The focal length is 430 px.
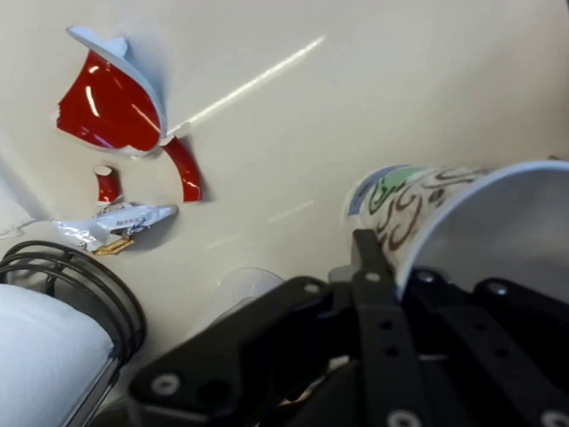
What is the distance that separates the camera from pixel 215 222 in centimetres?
36.5

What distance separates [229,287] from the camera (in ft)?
1.203

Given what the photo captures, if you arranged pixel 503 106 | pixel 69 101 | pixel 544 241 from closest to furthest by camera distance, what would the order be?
pixel 544 241, pixel 503 106, pixel 69 101

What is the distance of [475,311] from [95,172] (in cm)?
33.1

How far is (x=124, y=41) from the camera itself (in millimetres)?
299

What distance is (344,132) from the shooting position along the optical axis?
299 mm

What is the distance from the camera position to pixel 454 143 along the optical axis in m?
0.285

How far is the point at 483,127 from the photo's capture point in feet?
0.902

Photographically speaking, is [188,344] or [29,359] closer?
[188,344]

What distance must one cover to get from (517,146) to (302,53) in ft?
0.493

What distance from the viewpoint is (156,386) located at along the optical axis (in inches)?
3.34

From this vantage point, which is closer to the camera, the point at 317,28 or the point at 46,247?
the point at 317,28

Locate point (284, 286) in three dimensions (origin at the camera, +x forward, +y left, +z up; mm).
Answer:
(121, 0, -20)

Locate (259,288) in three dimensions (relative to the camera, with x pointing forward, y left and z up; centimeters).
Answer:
(35.2, 2.0, -6.1)

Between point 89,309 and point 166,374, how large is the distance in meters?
0.364

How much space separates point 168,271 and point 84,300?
0.083m

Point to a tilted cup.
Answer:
(503, 237)

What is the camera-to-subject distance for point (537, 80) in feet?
0.833
